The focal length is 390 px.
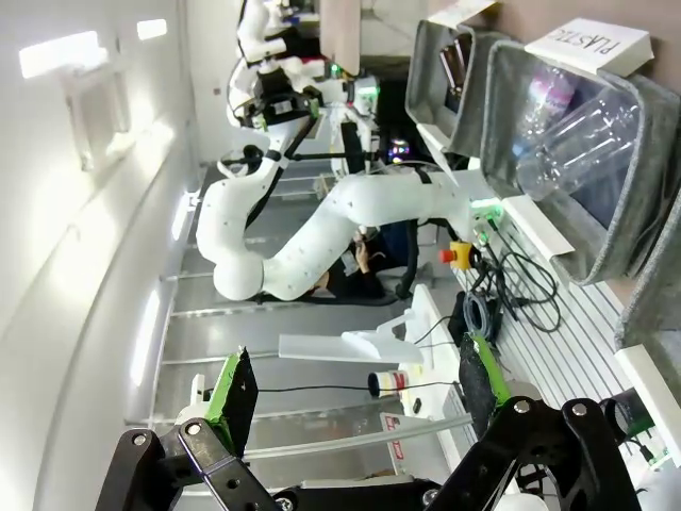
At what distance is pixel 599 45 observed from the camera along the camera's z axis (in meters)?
0.29

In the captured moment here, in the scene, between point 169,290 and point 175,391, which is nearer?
point 175,391

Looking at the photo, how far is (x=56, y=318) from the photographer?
1.84 m

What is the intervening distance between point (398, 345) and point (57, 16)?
2.69 meters

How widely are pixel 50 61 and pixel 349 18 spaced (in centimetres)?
180.0

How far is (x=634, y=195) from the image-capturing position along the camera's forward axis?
0.28m

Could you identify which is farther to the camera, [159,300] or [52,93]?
[159,300]

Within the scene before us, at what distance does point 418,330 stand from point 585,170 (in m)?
0.83

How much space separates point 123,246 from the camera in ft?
9.29

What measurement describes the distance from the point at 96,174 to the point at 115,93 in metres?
0.76

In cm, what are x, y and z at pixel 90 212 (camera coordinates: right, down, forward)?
(-173.2, -35.2, 229.8)

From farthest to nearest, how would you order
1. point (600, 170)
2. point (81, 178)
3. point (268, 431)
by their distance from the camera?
point (268, 431) → point (81, 178) → point (600, 170)

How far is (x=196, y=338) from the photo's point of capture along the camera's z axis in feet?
10.62

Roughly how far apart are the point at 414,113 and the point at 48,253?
210.0cm

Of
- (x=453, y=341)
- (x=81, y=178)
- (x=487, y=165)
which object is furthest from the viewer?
(x=81, y=178)

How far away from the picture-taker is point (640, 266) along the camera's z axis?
34.3 cm

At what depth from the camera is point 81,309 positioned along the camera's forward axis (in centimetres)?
211.6

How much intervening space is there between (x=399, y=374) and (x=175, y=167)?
3.92m

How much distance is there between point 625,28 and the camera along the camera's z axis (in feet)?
0.90

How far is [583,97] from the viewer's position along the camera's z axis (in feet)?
1.25

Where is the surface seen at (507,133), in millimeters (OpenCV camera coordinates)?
(249, -193, 521)

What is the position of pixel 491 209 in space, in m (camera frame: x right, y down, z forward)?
(0.354, -0.127, 0.861)
